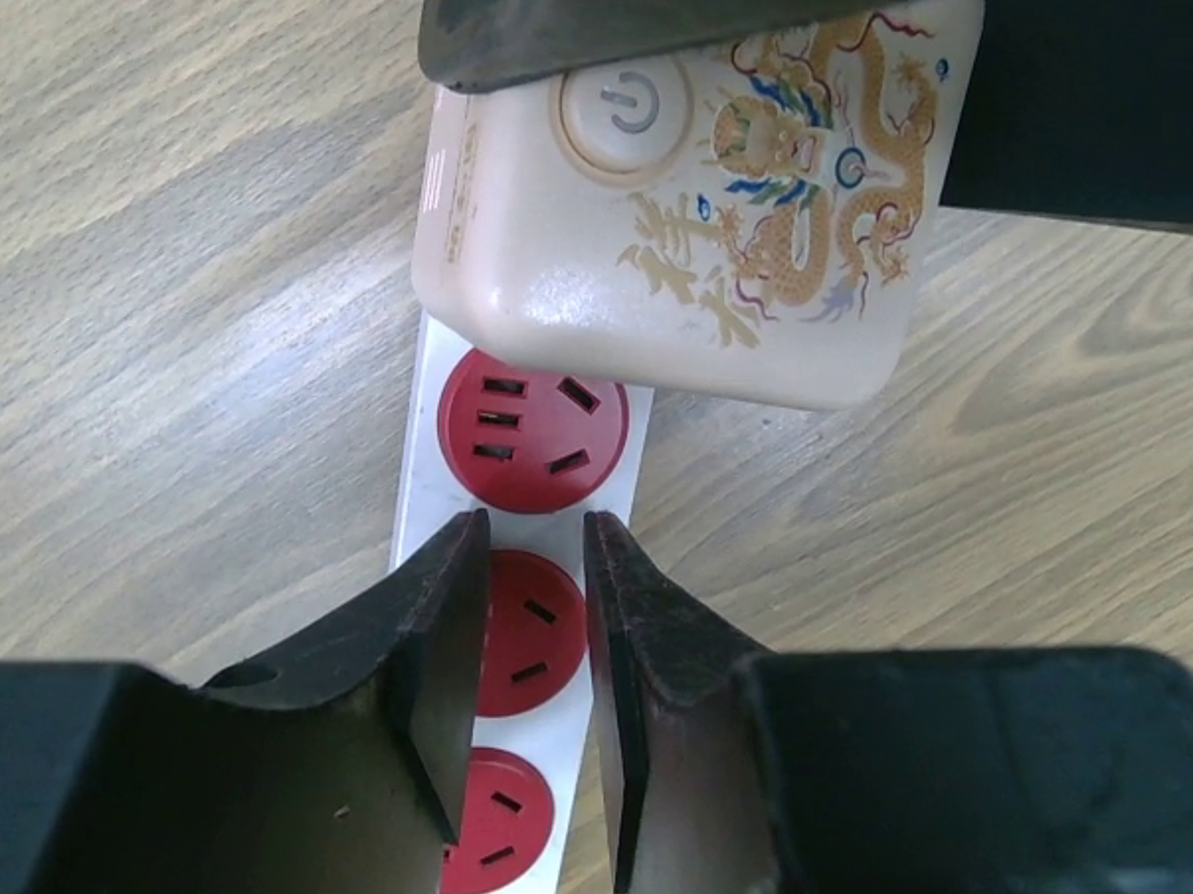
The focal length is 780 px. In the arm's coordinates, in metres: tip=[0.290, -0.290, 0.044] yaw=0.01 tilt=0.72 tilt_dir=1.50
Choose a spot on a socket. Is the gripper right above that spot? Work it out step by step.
Socket: at (531, 440)
Going straight down, the gripper lands at: (534, 517)
Offset right in the image ≈ -0.001 m
Offset up in the image ≈ 0.017 m
Image right, in the arm's axes = (cos(yaw), sin(yaw)) = (cos(0.01), sin(0.01)) = (1.000, 0.010)
Image up, in the arm's axes = (-sin(yaw), cos(yaw)) = (-0.010, 1.000)
Move = offset right · image right + offset up · image up = -0.001 · (1.000, 0.010) + 0.017 · (-0.010, 1.000) = (-0.001, 0.017) m
Goal = tip + move = (0.290, -0.290) + (-0.001, 0.017) = (0.289, -0.273) m
Length of the move = √((-0.001)² + 0.017²) = 0.017 m
Lined up (within 0.02 m)? 0.017 < 0.02, so yes
